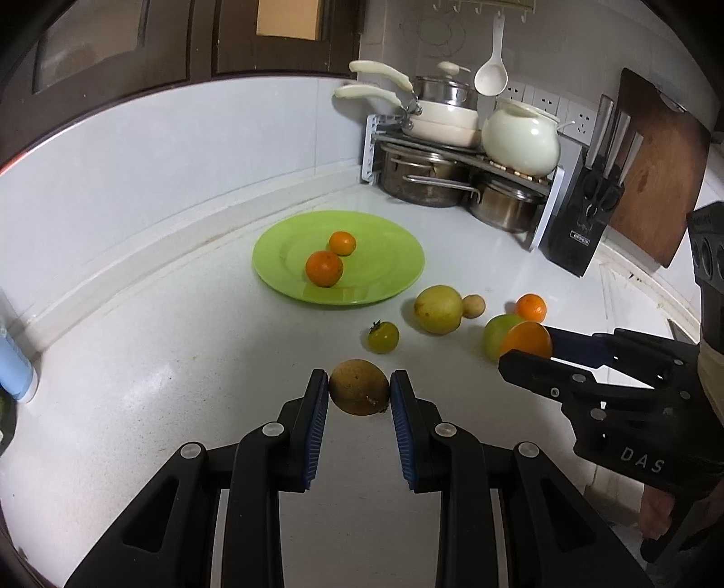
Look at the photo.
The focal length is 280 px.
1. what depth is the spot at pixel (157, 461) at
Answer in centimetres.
15.3 cm
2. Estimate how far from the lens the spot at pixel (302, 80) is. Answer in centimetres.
35.5 cm
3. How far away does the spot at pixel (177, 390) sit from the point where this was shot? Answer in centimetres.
20.5 cm
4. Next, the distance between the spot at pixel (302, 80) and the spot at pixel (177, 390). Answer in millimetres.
497 mm
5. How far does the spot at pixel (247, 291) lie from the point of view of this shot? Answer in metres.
0.309 m
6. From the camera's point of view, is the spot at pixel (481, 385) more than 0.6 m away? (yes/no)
No
